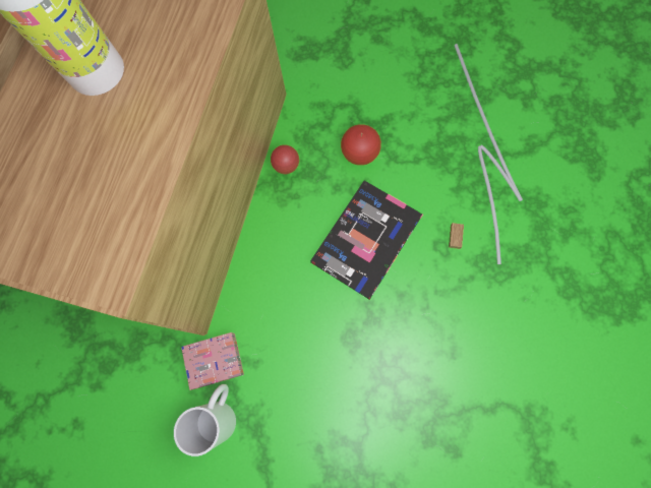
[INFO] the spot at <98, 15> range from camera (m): 0.64
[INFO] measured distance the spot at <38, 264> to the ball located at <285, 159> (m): 0.46
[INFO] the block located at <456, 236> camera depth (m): 0.86
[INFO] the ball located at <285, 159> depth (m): 0.87
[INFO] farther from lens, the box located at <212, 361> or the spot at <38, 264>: box located at <212, 361>
